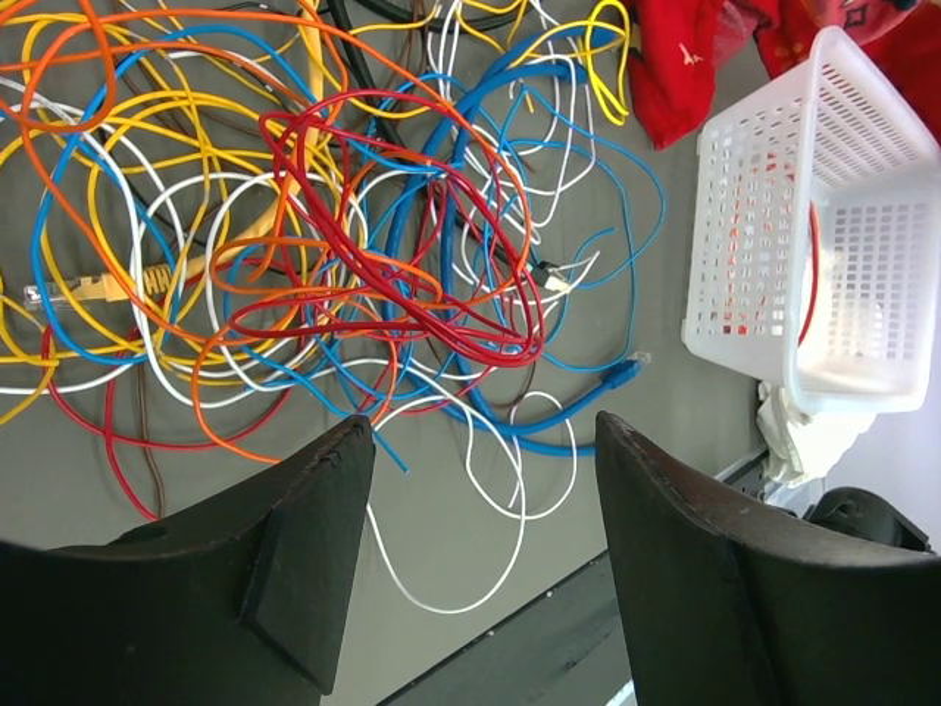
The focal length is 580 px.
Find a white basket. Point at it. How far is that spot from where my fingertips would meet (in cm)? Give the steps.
Where the fingertips would meet: pixel (481, 428), depth ≈ 14.9 cm
White basket: pixel (828, 136), depth ≈ 51.3 cm
Forward = object depth - fingertip depth = 51.3 - 14.9 = 36.4 cm
Right of the fingertips ≈ 31.6 cm
Down from the fingertips ≈ -21.6 cm
Total distance = √(forward² + right² + down²) = √(36.4² + 31.6² + (-21.6)²) = 52.8 cm
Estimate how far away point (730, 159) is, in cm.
43.9
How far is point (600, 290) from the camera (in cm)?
39.6
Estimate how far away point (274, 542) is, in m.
0.082
